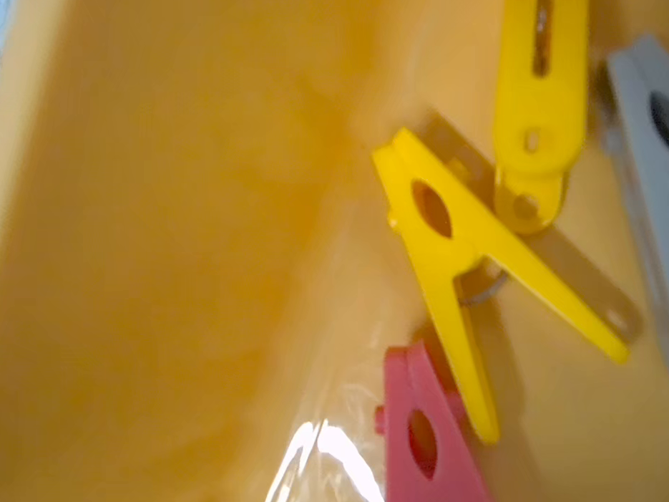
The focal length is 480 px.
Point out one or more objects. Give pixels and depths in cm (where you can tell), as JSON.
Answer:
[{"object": "red clothespin", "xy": [431, 465], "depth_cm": 8.4}, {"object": "storage box", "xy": [89, 235]}]

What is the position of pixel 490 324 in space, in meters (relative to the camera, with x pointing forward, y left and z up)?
(0.093, -0.032, -0.014)

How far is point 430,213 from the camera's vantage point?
8.9 cm

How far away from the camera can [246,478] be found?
0.346 feet

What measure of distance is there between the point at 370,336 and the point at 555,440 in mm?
42

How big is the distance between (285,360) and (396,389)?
0.094 ft

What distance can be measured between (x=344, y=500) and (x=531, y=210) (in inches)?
2.70

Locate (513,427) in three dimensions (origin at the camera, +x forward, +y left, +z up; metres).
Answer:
(0.090, -0.036, -0.033)

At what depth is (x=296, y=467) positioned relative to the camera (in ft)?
0.345

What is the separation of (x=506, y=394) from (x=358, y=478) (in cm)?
3.6

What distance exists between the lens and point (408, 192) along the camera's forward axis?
0.285 feet

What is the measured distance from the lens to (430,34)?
0.098m

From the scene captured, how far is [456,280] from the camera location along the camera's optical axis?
8.7 cm

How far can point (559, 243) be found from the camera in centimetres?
9.0

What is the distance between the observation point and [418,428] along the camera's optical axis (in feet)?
0.282
